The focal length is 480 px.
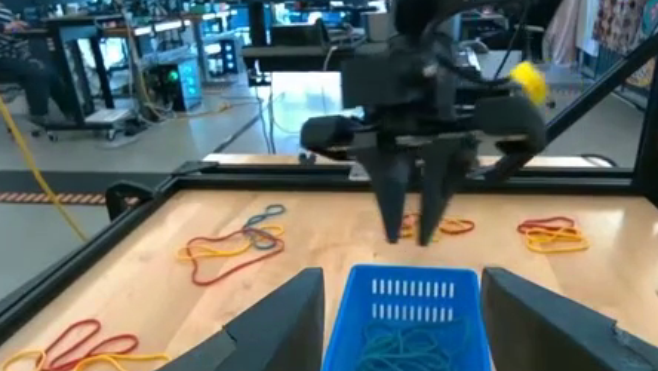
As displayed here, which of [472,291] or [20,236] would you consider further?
[20,236]

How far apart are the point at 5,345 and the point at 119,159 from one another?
11.295ft

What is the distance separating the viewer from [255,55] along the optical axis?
1.34 metres

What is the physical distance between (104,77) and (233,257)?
4.43 metres

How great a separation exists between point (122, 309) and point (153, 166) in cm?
314.8

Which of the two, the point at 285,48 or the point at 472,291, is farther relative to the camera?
the point at 285,48

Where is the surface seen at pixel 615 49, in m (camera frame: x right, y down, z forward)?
(2.989, -1.413, 4.873)

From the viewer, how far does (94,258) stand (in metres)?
0.59

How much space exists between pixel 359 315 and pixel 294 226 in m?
0.25

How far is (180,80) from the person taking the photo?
15.933 ft

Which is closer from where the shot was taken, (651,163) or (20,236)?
(651,163)

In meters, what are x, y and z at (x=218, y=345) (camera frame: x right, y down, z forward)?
(-0.016, 0.023, 0.069)

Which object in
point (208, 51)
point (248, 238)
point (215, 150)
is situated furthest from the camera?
point (208, 51)

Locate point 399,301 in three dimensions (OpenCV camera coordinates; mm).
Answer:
(65, 108, 435)

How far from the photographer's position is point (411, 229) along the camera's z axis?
2.059ft

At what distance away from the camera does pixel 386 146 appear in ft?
1.23

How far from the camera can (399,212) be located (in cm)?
37.6

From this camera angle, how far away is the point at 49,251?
2484mm

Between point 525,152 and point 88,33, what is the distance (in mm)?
4576

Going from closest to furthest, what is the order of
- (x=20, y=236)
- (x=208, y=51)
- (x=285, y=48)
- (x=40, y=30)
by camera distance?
(x=285, y=48) → (x=20, y=236) → (x=40, y=30) → (x=208, y=51)

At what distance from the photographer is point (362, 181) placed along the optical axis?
74.4 centimetres

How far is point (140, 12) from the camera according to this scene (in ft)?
15.37

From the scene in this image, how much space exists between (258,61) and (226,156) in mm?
515
